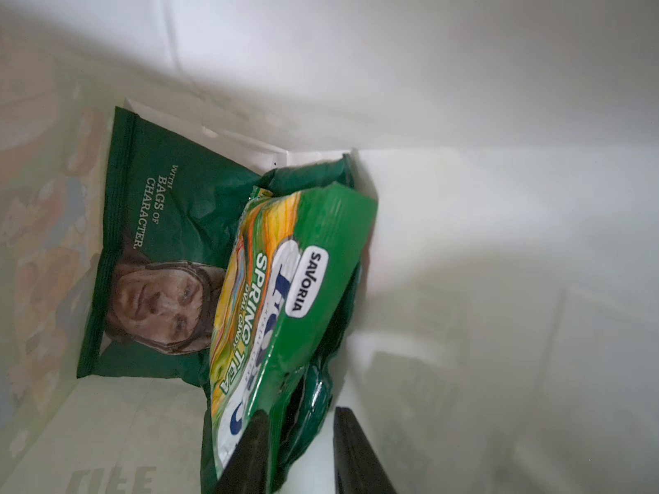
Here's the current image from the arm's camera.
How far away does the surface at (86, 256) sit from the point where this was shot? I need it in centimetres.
approximately 16.7 cm

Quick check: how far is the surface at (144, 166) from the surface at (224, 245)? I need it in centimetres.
approximately 7.2 cm

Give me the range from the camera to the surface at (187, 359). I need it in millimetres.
approximately 210 mm

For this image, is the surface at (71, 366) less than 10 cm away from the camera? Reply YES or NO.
NO

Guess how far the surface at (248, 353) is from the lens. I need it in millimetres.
approximately 122 mm

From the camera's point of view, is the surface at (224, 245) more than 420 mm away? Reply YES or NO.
NO

